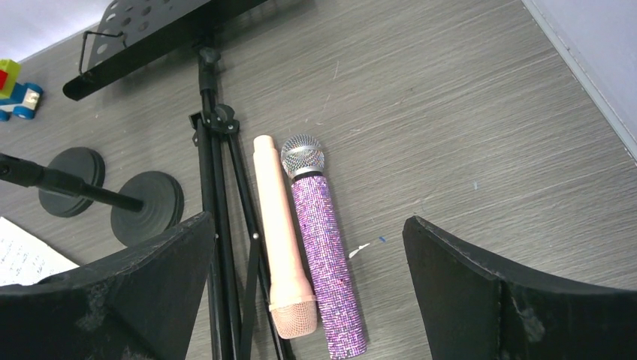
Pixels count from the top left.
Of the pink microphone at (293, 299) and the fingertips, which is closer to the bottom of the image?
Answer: the pink microphone at (293, 299)
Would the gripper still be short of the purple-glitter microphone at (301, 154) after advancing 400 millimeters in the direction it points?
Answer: no
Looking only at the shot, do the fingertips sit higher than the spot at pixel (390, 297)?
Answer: yes
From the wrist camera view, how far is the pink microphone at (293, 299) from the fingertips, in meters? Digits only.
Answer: 0.187
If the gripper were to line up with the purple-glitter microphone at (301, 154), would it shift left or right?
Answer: left
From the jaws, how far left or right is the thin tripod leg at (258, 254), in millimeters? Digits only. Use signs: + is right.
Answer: -60
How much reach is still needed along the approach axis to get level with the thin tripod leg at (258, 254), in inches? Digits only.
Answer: 3.6
